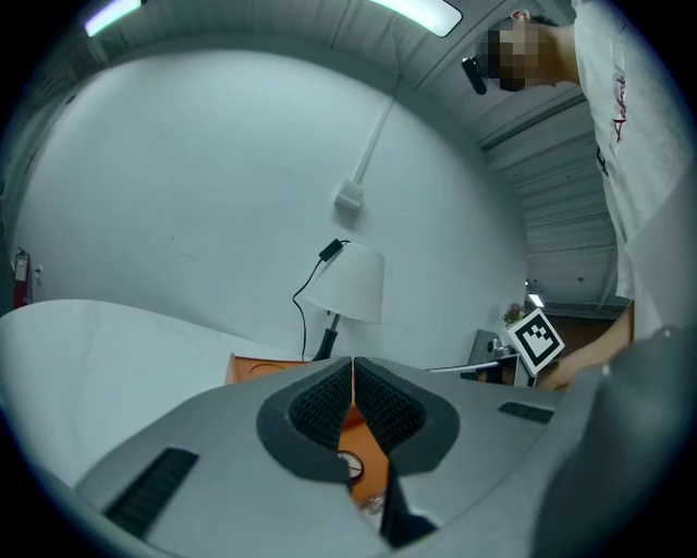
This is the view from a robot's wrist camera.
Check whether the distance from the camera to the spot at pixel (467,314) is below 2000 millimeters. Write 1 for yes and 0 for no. 1
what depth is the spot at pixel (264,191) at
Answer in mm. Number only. 487
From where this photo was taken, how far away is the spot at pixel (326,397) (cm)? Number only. 7.6
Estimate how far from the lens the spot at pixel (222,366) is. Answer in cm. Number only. 27.8
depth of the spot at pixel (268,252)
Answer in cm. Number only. 49.2
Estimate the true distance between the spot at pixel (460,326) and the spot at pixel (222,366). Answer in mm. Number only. 1035
